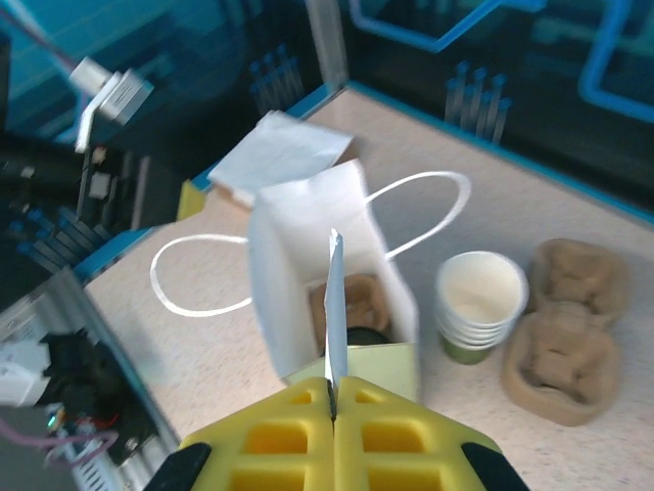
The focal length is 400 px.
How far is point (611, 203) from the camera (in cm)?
64.5
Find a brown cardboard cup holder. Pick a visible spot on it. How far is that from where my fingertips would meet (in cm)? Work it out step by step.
Where the fingertips would meet: pixel (334, 398), depth: about 9.3 cm
Brown cardboard cup holder: pixel (562, 358), depth: about 46.7 cm
Forward = object depth - fingertip depth = 46.7 - 9.3 = 37.4 cm
Right of the fingertips: about 27.5 cm
Down from the fingertips: about 9.4 cm
Total distance = sqrt(forward^2 + right^2 + down^2) = sqrt(37.4^2 + 27.5^2 + 9.4^2) = 47.4 cm
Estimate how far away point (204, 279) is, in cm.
70.4
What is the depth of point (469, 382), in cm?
52.9
